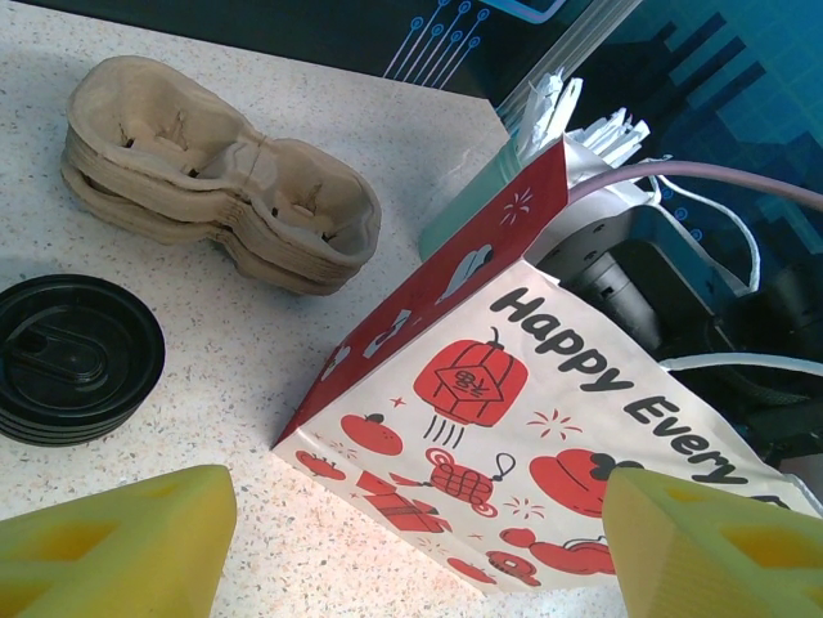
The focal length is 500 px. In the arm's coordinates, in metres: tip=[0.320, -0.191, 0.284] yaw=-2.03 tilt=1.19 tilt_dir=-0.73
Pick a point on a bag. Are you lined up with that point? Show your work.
Bag: pixel (515, 425)
Going straight down, the gripper lands at: (148, 608)
Offset right in the picture ~ 0.109 m
Offset up in the picture ~ 0.068 m
Picture right, in the arm's axes = (cos(yaw), sin(yaw)) = (cos(-2.03), sin(-2.03)) = (-0.443, -0.896)
Picture up, in the arm's axes = (-sin(yaw), cos(yaw)) = (0.896, -0.443)
Move = offset right * picture right + offset up * picture up = 0.109 * (-0.443, -0.896) + 0.068 * (0.896, -0.443) = (0.013, -0.128) m
Goal = tip + move = (0.320, -0.191) + (0.013, -0.128) = (0.333, -0.319) m
Distance to move = sqrt(0.013**2 + (-0.128)**2) = 0.129 m
Lined up (within 0.02 m)? 0.129 >= 0.02, so no
